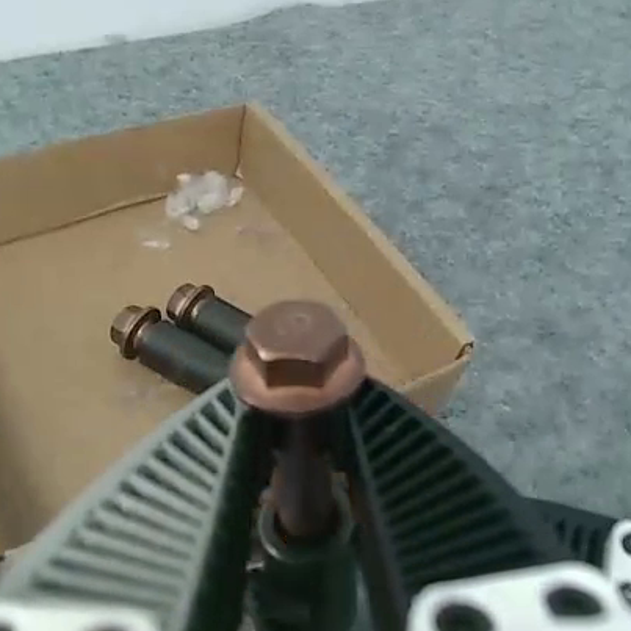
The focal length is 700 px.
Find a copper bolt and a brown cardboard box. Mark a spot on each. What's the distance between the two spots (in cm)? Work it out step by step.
Copper bolt: pixel (133, 317), depth ~ 25.6 cm
Brown cardboard box: pixel (11, 257), depth ~ 29.1 cm
Difference in the image plane ~ 6.5 cm
Depth difference = 29.1 - 25.6 = 3.5 cm
Total distance = sqrt(difference in the image plane**2 + depth difference**2) = sqrt(6.5**2 + 3.5**2) = 7.4 cm
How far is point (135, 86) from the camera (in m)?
0.374
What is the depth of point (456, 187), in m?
0.341
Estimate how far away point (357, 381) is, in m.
0.115
